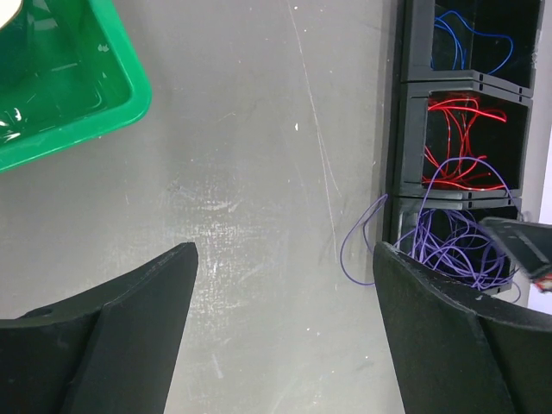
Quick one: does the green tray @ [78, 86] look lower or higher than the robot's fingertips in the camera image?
higher

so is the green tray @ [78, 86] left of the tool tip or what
yes

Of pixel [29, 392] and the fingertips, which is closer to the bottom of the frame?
pixel [29, 392]

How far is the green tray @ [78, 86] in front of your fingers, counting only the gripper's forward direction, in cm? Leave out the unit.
12.3

